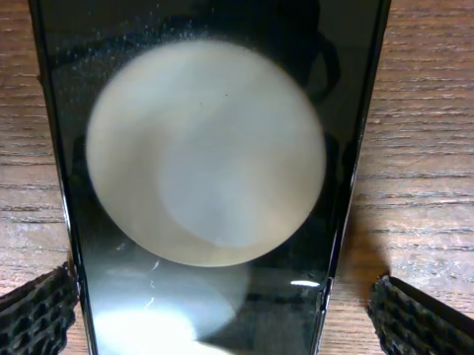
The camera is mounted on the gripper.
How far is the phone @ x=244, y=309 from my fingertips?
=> That's about 1 centimetre.
